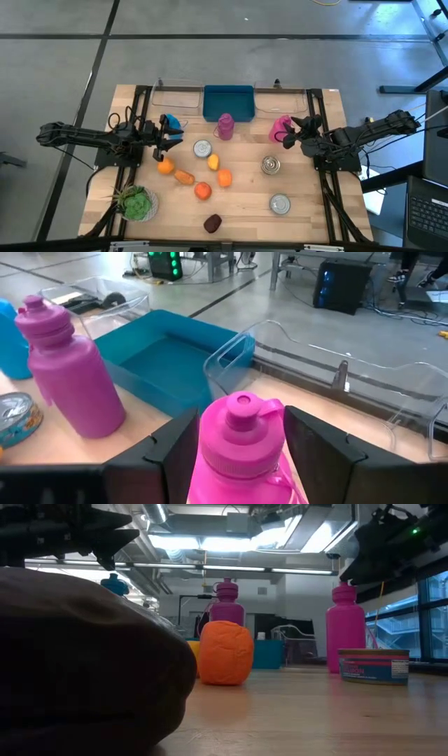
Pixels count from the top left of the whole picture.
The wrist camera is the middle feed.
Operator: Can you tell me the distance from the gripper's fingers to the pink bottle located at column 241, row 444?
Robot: About 1.6 centimeters from the pink bottle located at column 241, row 444.
